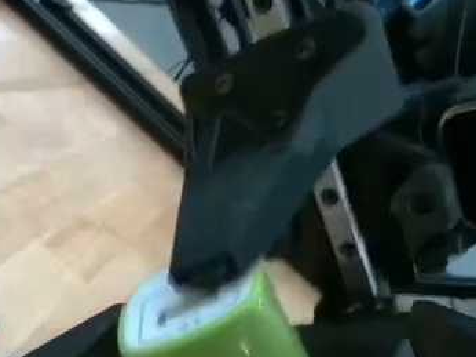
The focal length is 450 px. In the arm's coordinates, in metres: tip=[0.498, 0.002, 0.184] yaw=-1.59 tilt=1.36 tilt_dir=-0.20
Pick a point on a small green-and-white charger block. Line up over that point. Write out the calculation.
Small green-and-white charger block: pixel (212, 349)
Where the gripper would land: below the picture
Gap right in the picture ≈ -0.022 m
Gap up in the picture ≈ -0.026 m (measured in the arm's xy plane; from this camera angle, the point appears above the landing spot)
Picture right, in the arm's axes = (cos(yaw), sin(yaw)) = (cos(-1.59), sin(-1.59)) = (-0.019, -1.000)
Picture up, in the arm's axes = (-sin(yaw), cos(yaw)) = (1.000, -0.019)
Move = gap right × picture right + gap up × picture up = -0.022 × (-0.019, -1.000) + (-0.026) × (1.000, -0.019) = (-0.026, 0.022) m
New position = tip + move = (0.498, 0.002) + (-0.026, 0.022) = (0.472, 0.024) m
Distance to move = √((-0.026)² + 0.022²) = 0.034 m
Lined up before the move (within 0.02 m)? 0.034 ≥ 0.02, so no
